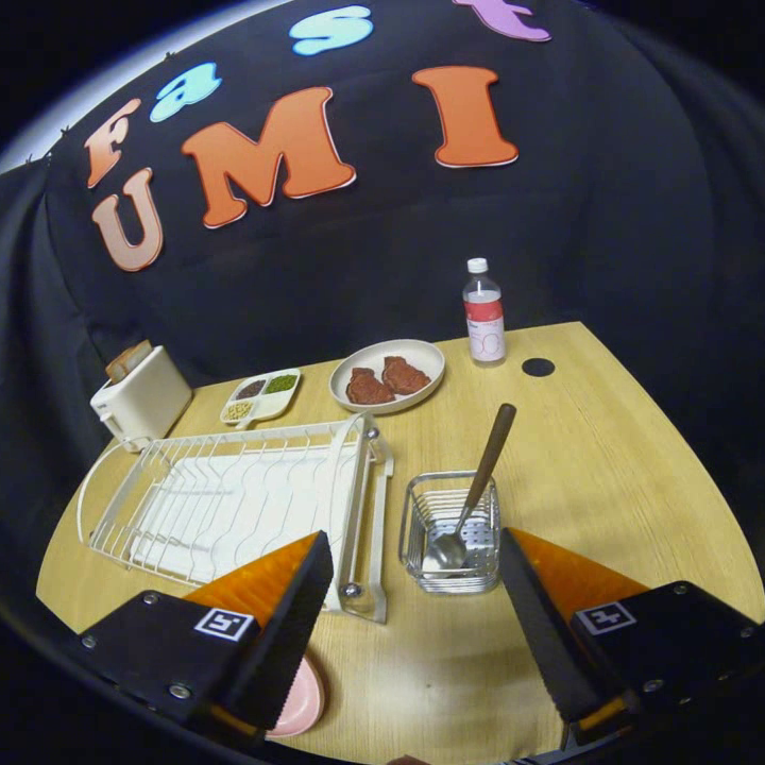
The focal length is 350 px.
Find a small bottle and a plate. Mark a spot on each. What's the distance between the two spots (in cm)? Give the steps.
Small bottle: at (482, 290), depth: about 47.9 cm
Plate: at (422, 352), depth: about 60.8 cm
Offset in the image plane: about 12.2 cm
Depth offset = 60.8 - 47.9 = 12.9 cm
Straight-line distance = sqrt(offset in the image plane^2 + depth offset^2) = sqrt(12.2^2 + 12.9^2) = 17.8 cm
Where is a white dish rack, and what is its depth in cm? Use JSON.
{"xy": [223, 495], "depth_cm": 41.1}
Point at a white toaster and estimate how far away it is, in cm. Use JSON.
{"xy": [138, 405], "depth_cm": 51.4}
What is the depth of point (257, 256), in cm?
62.3
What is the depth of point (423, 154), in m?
0.471
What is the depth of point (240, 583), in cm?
9.1
